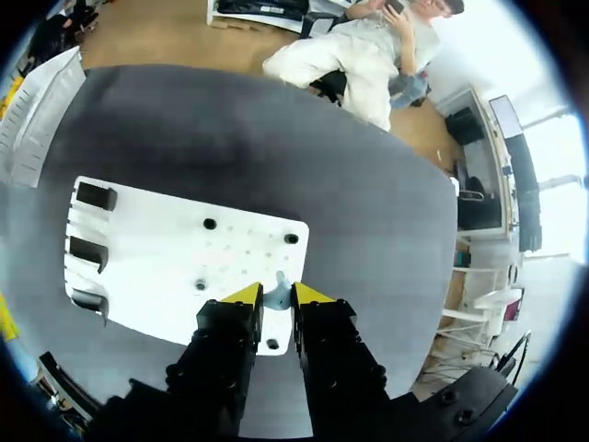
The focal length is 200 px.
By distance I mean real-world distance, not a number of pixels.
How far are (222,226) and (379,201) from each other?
20.4 centimetres

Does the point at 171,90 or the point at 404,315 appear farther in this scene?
the point at 404,315

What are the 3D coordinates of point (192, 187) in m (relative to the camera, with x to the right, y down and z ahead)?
(-0.093, -0.028, 0.184)

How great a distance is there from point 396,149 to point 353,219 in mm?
155

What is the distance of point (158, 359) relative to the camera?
14.7 centimetres

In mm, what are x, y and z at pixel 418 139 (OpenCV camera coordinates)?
(1247, -699, 1395)

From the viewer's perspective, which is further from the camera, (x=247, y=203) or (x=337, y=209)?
(x=337, y=209)

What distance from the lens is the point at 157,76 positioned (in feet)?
0.588

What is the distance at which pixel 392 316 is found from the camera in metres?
0.237

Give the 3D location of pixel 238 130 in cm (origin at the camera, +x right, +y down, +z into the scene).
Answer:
(-5.1, -9.6, 20.3)

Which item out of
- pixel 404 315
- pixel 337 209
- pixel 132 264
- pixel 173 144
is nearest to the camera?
pixel 132 264

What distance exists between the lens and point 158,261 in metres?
0.161

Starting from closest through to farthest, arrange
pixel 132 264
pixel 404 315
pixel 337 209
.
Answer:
pixel 132 264 → pixel 337 209 → pixel 404 315

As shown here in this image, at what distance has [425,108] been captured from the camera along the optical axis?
155.9cm

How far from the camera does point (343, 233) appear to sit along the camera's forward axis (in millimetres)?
224

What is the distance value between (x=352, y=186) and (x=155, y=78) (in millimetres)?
313

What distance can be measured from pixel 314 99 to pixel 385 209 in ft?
0.598

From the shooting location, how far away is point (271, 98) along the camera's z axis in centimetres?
21.9

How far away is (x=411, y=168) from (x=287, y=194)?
234 mm

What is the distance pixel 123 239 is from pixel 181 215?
0.075 metres

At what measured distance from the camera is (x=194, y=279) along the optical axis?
0.170 metres

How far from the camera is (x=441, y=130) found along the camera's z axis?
5.239 ft

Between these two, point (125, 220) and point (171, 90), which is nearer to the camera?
point (125, 220)
